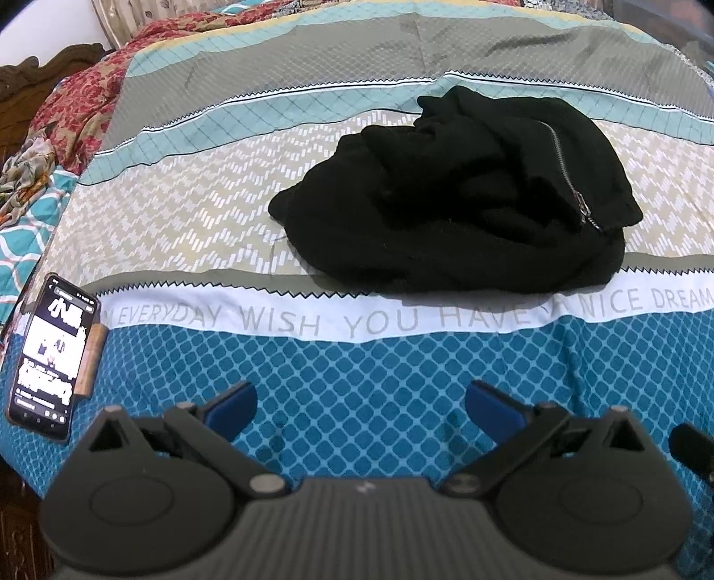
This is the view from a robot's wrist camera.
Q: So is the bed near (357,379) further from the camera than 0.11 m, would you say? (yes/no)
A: Yes.
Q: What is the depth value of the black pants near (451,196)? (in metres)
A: 0.203 m.
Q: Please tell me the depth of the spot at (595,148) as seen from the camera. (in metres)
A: 0.225 m.
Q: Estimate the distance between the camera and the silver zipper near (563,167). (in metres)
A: 0.220 m.
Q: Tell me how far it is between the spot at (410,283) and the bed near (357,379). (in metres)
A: 0.070 m.
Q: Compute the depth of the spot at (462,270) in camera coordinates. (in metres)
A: 0.202 m.
